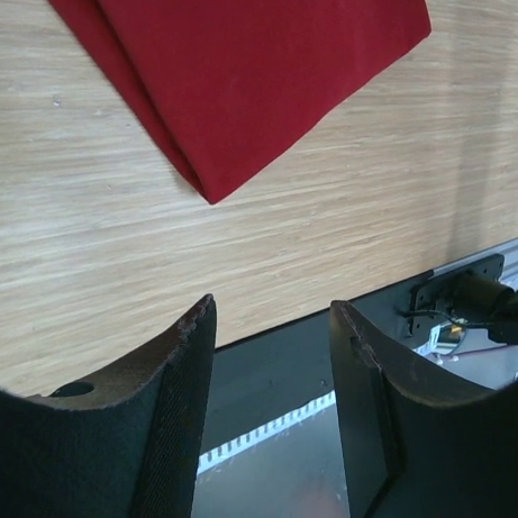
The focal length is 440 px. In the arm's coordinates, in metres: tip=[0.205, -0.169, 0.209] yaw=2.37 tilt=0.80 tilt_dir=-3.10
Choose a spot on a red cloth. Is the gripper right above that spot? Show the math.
Red cloth: at (228, 67)
Where the gripper would land: (109, 201)
Gap right in the picture ≈ 0.087 m
Gap up in the picture ≈ 0.087 m
Picture right, in the arm's axes = (cos(yaw), sin(yaw)) = (cos(2.37), sin(2.37)) = (-0.717, 0.697)
Picture up, in the arm's axes = (-sin(yaw), cos(yaw)) = (-0.697, -0.717)
Move = gap right * picture right + gap up * picture up = 0.087 * (-0.717, 0.697) + 0.087 * (-0.697, -0.717) = (-0.123, -0.002) m
Goal = tip + move = (0.205, -0.169) + (-0.123, -0.002) = (0.082, -0.171) m
Distance to move = sqrt((-0.123)^2 + (-0.002)^2) = 0.123 m
Lined up (within 0.02 m)? 0.123 >= 0.02, so no
